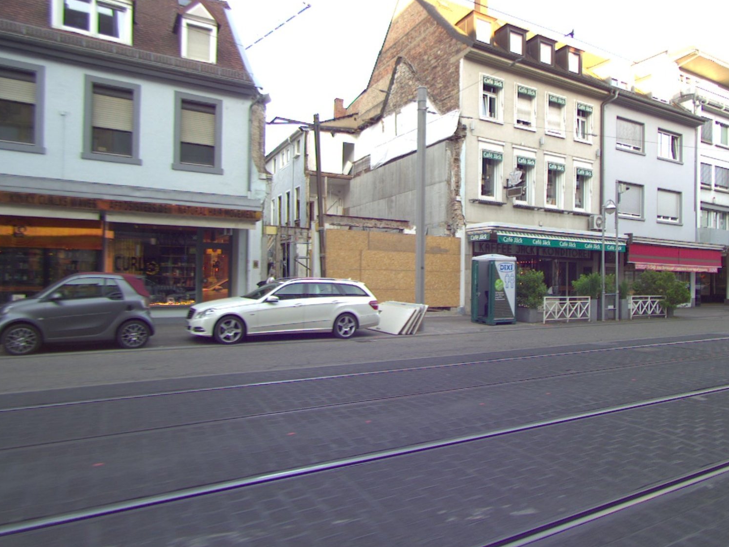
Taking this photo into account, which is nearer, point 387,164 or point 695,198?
point 387,164

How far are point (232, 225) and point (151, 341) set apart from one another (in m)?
4.09

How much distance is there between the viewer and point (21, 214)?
13.3 m

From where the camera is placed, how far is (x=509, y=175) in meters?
20.3

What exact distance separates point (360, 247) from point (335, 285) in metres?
5.15

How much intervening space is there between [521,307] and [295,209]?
53.1 ft

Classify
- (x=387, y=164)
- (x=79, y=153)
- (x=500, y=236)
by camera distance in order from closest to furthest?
(x=79, y=153) < (x=500, y=236) < (x=387, y=164)

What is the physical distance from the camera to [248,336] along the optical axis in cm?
1204

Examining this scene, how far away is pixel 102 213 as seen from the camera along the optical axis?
14032mm

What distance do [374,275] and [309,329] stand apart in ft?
19.8

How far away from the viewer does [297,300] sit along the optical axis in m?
12.0

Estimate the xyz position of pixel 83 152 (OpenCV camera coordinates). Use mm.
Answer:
(-7686, -3189, 13799)

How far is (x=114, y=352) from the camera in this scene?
9775 millimetres

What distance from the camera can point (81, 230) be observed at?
13795 millimetres

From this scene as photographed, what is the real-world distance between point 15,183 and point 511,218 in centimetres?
1713

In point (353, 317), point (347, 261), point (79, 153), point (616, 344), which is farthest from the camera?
point (347, 261)

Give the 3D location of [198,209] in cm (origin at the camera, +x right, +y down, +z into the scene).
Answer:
(-450, -168, 1346)

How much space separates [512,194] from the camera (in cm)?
2088

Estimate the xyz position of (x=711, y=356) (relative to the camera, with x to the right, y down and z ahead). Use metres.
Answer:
(6.23, 1.43, 8.25)

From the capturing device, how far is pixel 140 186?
1439 centimetres

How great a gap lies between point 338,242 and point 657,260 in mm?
16938

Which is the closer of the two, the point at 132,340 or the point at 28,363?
the point at 28,363

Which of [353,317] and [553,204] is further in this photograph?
[553,204]
